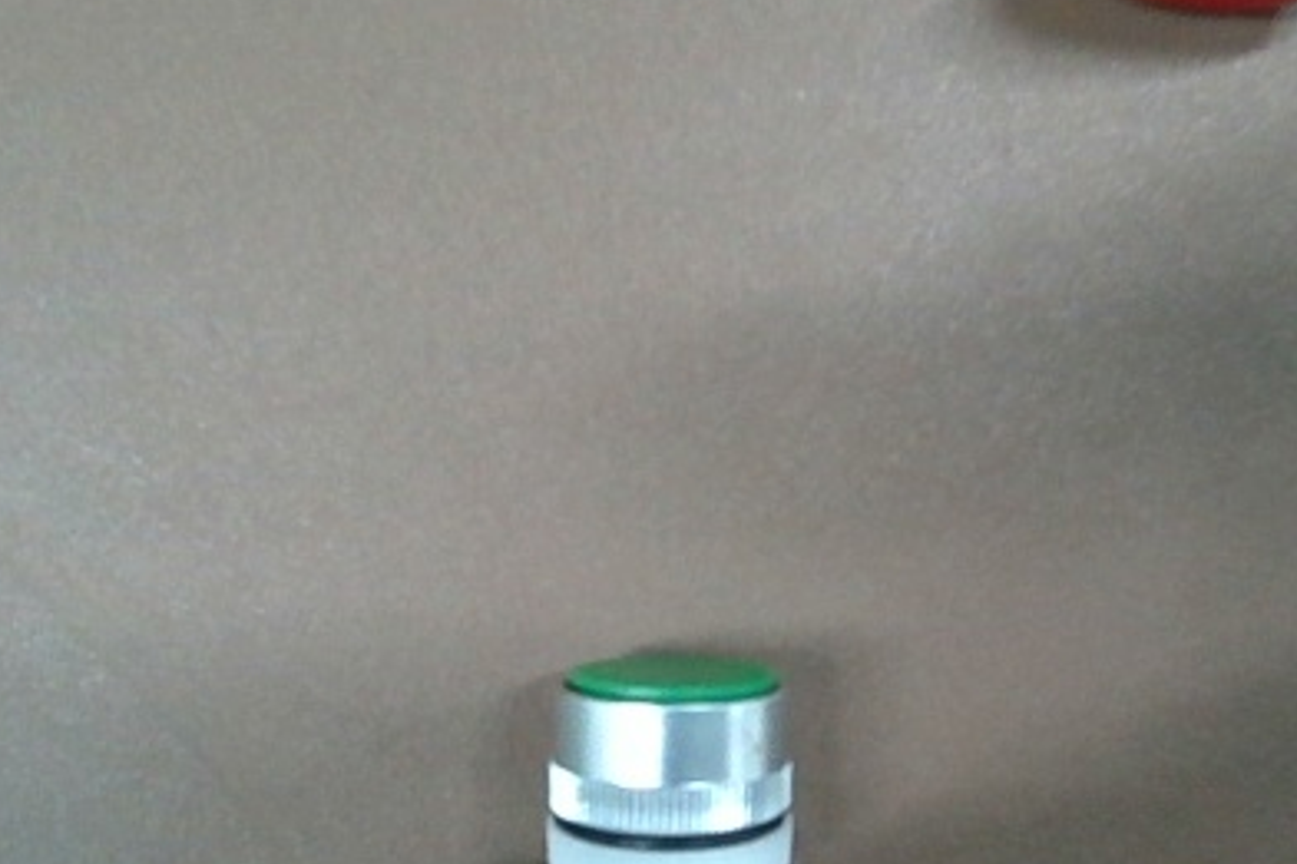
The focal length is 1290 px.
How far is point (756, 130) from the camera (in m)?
0.152
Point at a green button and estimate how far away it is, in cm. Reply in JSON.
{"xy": [656, 676], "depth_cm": 14.2}
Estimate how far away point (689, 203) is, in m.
0.152
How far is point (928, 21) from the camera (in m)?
0.152
